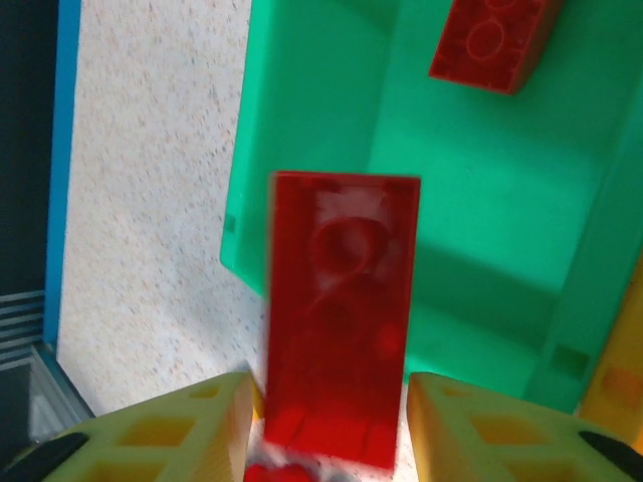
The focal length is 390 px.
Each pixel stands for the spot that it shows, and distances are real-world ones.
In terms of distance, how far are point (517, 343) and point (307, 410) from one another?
0.107 meters

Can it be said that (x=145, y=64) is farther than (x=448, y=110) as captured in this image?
Yes

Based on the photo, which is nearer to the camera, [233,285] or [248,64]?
[248,64]

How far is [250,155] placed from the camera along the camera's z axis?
0.138m

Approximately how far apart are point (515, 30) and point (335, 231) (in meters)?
0.102

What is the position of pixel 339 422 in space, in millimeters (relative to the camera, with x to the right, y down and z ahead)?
(4, 42, 92)

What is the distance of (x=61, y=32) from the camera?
1.311 feet

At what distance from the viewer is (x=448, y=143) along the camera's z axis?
0.169 metres

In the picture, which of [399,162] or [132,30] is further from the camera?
[132,30]

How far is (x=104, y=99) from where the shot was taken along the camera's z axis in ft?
1.163

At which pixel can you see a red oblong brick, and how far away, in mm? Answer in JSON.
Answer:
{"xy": [342, 311], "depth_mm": 90}

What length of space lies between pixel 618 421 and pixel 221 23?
0.278m

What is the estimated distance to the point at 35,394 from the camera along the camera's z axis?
56.6cm

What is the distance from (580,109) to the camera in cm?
13.9

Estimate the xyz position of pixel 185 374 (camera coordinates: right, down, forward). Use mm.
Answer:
(-112, 105, 319)

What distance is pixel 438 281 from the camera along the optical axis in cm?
17.9

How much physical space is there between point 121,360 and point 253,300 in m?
0.216

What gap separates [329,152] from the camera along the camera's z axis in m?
0.168
